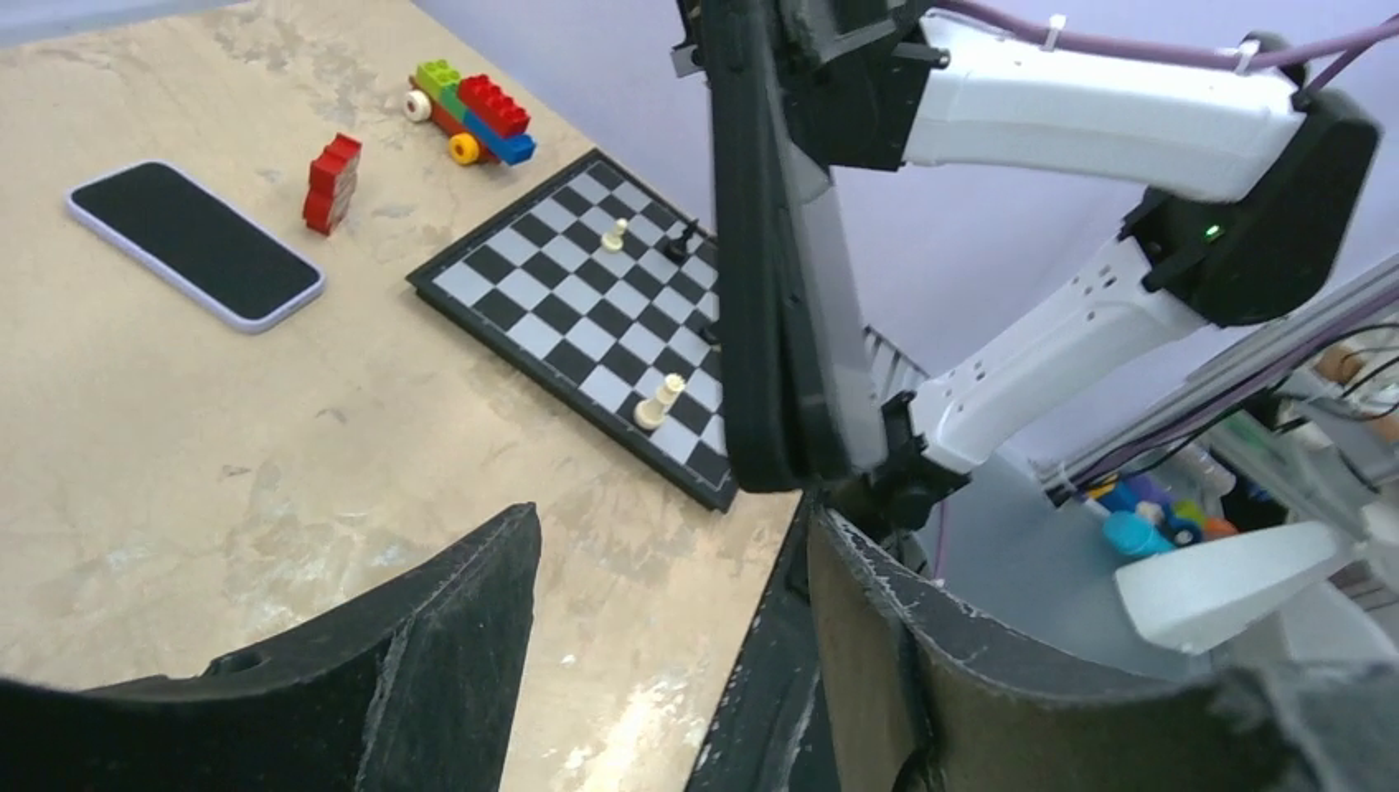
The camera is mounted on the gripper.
From one end to the other, the phone at [142, 205] is roughly 16 cm.
